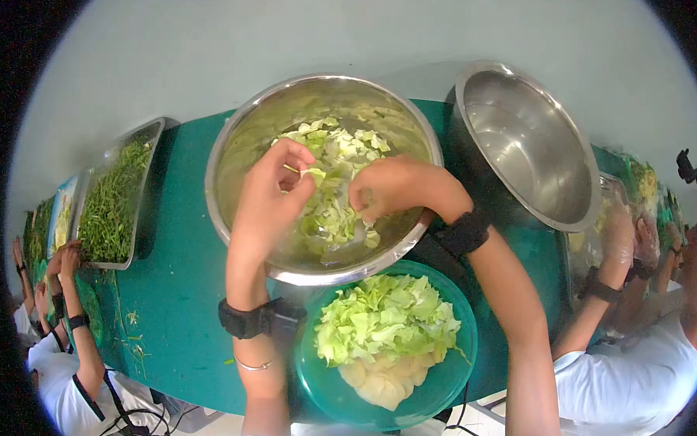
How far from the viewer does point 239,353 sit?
0.773 feet

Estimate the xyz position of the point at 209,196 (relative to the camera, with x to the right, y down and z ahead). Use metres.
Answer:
(-0.172, -0.030, 0.260)

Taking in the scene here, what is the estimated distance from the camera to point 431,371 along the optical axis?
295mm

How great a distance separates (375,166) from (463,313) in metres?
0.221

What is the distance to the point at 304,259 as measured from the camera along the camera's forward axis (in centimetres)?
33.2

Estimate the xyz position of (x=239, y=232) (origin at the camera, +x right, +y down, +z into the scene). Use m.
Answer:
(-0.097, 0.012, 0.197)

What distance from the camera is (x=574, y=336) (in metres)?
0.255

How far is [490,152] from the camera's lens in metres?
0.416

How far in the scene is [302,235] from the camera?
0.334m

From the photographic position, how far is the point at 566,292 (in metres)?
0.316

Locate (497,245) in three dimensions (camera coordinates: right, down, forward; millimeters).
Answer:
(151, 26, 209)

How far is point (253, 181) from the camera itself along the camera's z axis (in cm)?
20.2

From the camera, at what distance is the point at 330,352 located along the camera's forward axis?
0.273 m
